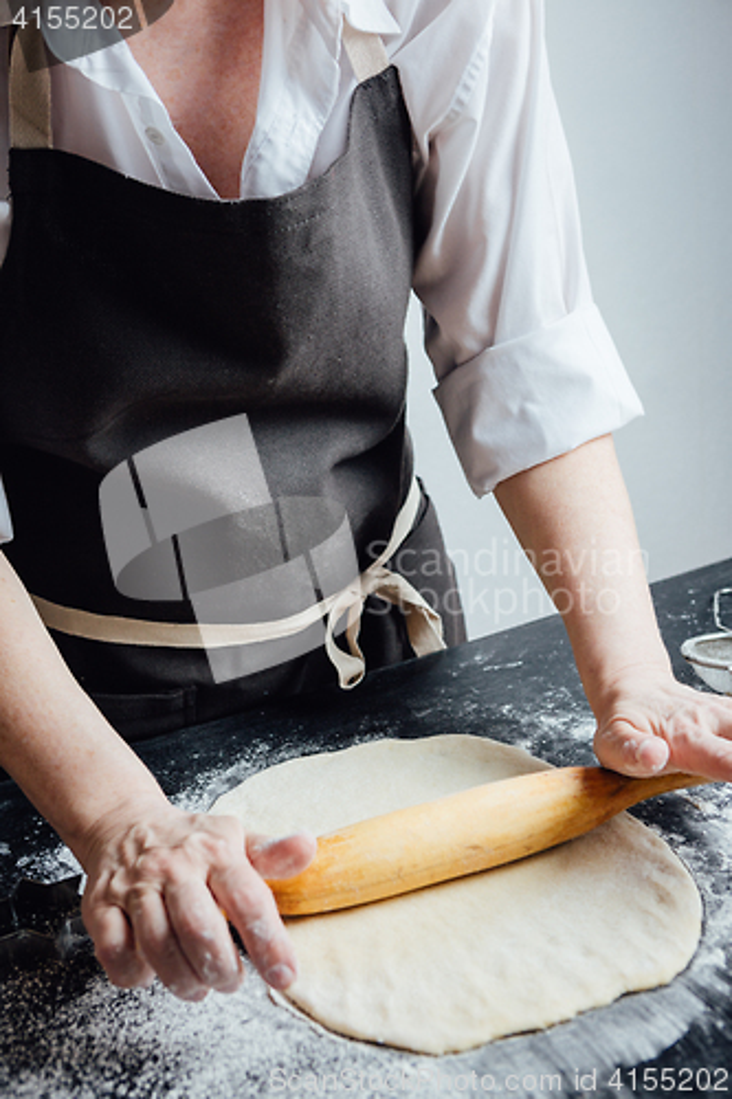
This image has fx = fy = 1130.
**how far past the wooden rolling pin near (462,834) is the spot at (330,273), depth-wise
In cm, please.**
About 11.9 centimeters.

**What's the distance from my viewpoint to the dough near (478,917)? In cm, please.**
About 65.6 centimeters.

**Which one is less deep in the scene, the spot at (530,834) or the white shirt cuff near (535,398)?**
The spot at (530,834).

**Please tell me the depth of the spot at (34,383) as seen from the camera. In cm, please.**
About 77.2 centimeters.

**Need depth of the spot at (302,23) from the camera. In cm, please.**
About 75.5 centimeters.

